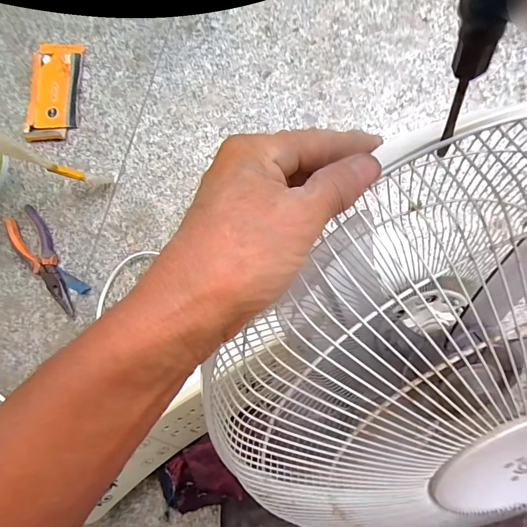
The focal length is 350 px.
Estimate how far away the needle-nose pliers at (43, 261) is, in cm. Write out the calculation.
Edges: (11, 217), (71, 317)
Actual span across the line of sight: about 17.7 cm
Apparent span = sqrt((71 - 11)^2 + (317 - 217)^2) = 117 px
Distance from the camera = focal length * actual span / apparent span = 350 * 17.7 / 117 = 52.9 cm
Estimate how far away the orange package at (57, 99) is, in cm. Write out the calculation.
Edges: (58, 43), (47, 141)
Actual span across the line of sight: about 15.8 cm
Apparent span = sqrt((58 - 47)^2 + (141 - 43)^2) = 99 px
Distance from the camera = focal length * actual span / apparent span = 350 * 15.8 / 99 = 55.9 cm
